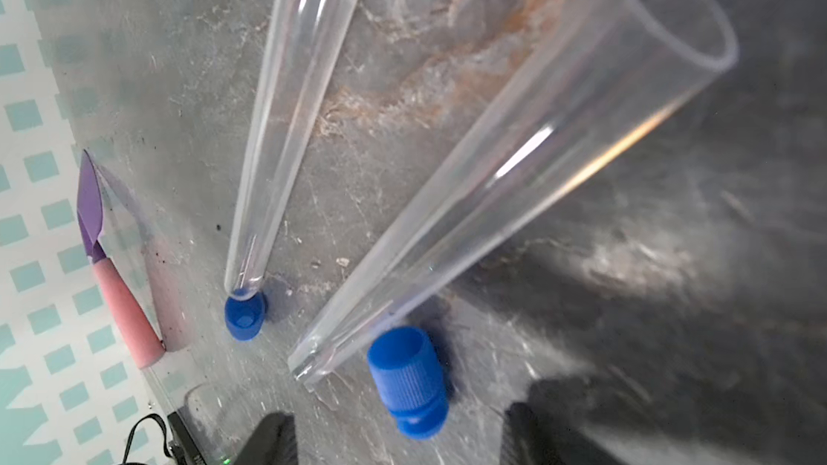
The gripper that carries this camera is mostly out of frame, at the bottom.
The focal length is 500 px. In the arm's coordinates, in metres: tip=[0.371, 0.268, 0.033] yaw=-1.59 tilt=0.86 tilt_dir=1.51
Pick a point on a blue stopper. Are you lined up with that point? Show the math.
Blue stopper: at (406, 369)
Spot straight below the gripper: (470, 392)
Gap right in the picture ≈ -0.008 m
Gap up in the picture ≈ 0.008 m
Picture right, in the arm's axes = (cos(yaw), sin(yaw)) = (cos(-1.59), sin(-1.59)) = (-0.019, -1.000)
Picture up, in the arm's axes = (-sin(yaw), cos(yaw)) = (1.000, -0.019)
Move = gap right · picture right + gap up · picture up = -0.008 · (-0.019, -1.000) + 0.008 · (1.000, -0.019) = (0.008, 0.008) m
Goal = tip + move = (0.371, 0.268) + (0.008, 0.008) = (0.379, 0.276) m
Distance to move = √(0.008² + 0.008²) = 0.011 m
Lined up (within 0.02 m)? 0.011 < 0.02, so yes
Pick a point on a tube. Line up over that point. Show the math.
Tube: at (575, 131)
Spot straight below the gripper: (470, 392)
Gap right in the picture ≈ 0.016 m
Gap up in the picture ≈ 0.061 m
Picture right, in the arm's axes = (cos(yaw), sin(yaw)) = (cos(-1.59), sin(-1.59)) = (-0.019, -1.000)
Picture up, in the arm's axes = (-sin(yaw), cos(yaw)) = (1.000, -0.019)
Move = gap right · picture right + gap up · picture up = 0.016 · (-0.019, -1.000) + 0.061 · (1.000, -0.019) = (0.061, -0.017) m
Goal = tip + move = (0.371, 0.268) + (0.061, -0.017) = (0.432, 0.251) m
Distance to move = √(0.061² + (-0.017)²) = 0.063 m
Already lined up (within 0.02 m)? 0.063 ≥ 0.02, so no
